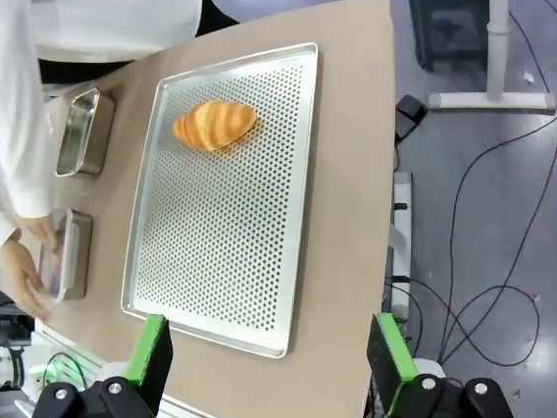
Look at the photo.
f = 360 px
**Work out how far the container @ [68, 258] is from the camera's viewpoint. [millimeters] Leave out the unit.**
569

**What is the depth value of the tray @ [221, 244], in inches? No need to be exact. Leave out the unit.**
19

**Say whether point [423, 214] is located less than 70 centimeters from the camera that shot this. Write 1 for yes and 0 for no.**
0

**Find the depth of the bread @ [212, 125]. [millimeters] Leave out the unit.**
464

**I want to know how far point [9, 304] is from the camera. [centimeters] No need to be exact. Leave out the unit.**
161

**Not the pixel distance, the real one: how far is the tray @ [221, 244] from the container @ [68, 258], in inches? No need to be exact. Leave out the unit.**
13

